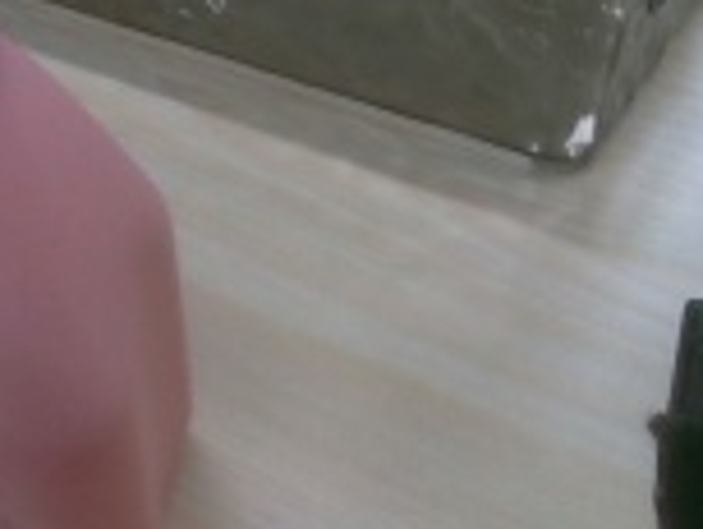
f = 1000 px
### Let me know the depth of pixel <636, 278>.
26 cm

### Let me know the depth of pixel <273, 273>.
26 cm

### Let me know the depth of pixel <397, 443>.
22 cm

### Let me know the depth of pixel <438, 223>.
27 cm

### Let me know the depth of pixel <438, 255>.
26 cm

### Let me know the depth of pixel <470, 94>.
28 cm

